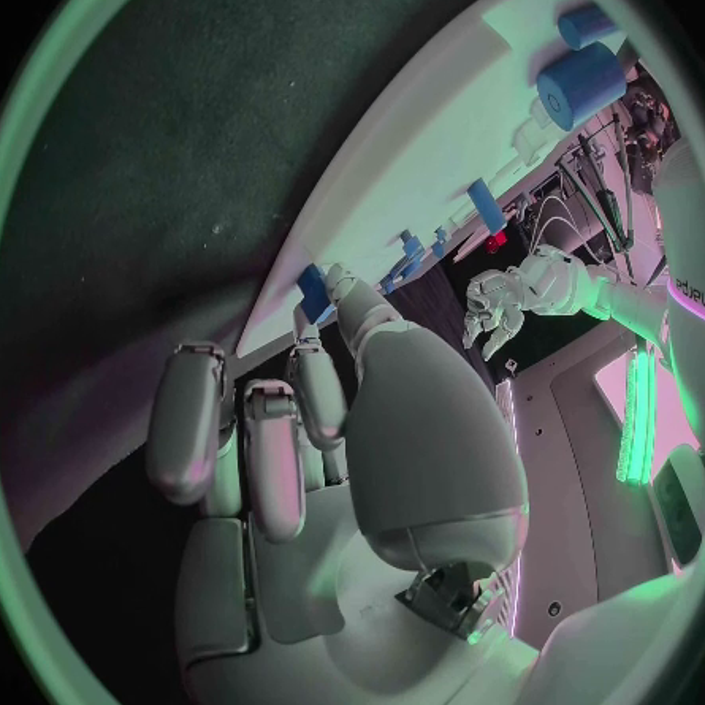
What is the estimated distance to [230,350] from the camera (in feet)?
0.507

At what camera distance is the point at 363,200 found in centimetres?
7.5

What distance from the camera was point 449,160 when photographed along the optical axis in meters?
0.080

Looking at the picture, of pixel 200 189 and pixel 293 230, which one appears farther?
pixel 293 230

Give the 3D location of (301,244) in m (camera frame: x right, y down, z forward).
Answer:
(-0.023, -0.040, 0.092)

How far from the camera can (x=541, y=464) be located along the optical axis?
1318mm

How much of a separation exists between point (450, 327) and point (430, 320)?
492 mm

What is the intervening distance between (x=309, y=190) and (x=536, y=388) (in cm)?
294.2

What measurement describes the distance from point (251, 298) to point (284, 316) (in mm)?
54

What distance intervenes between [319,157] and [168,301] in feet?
0.245

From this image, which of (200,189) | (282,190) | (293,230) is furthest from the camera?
(293,230)

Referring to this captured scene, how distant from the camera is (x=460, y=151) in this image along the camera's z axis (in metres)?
0.075

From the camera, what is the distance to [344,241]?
0.327ft

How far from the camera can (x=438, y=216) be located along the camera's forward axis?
6.73 inches

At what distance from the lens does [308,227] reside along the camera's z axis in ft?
0.283

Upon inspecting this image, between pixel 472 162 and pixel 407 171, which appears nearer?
pixel 407 171

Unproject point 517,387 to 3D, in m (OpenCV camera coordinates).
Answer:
(2.121, 0.349, 2.244)

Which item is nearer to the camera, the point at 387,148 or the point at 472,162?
the point at 387,148

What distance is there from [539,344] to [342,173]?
3221 millimetres

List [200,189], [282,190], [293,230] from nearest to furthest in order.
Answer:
1. [200,189]
2. [282,190]
3. [293,230]

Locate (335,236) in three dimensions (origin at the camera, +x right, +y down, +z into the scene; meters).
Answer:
(-0.008, -0.041, 0.088)

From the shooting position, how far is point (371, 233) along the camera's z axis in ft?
0.373

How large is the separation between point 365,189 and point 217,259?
6.2 centimetres
